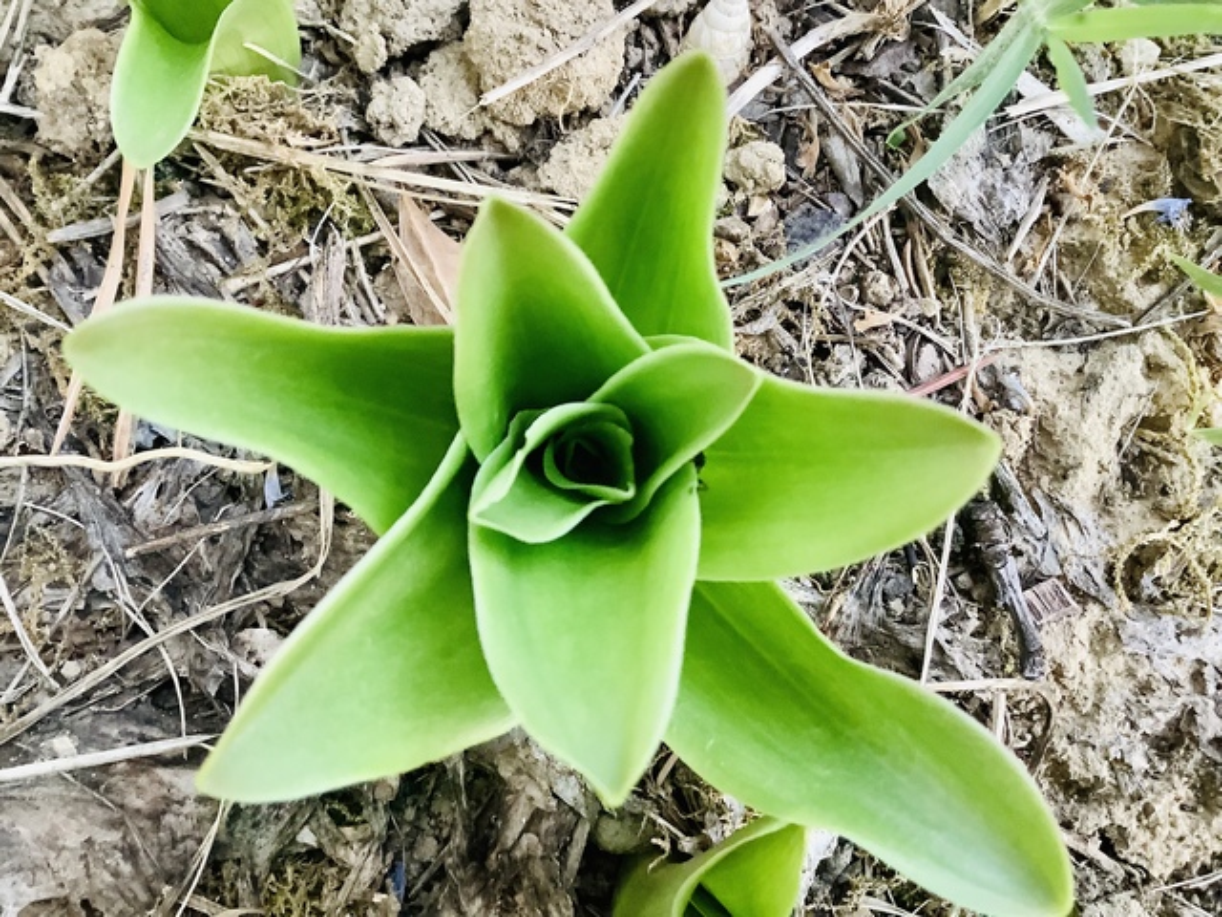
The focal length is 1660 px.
Who's closer to the camera, the thin dry stick seen at (367, 170) or the broad green leaf seen at (285, 392)? Format: JSON -> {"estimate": "broad green leaf"}
Which one is deeper in the image, the central bud seen at (556, 470) or the twig seen at (927, 211)? Format: JSON -> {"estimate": "twig"}
How far do you reckon the central bud seen at (556, 470) is from the twig seen at (927, 211) in m? Format: JSON -> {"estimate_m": 0.155}
depth check: point (569, 159) beyond the green grass blade seen at (932, 155)? Format: JSON -> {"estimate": true}
closer to camera: point (779, 726) or point (52, 644)? Format: JSON -> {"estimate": "point (779, 726)"}
depth from camera for point (529, 287)
I need it in m. Format: JSON -> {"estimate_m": 0.253}
how far between the green grass blade seen at (932, 155) and the thin dry stick seen at (367, 170)
I need it in m. Format: JSON -> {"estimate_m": 0.121}
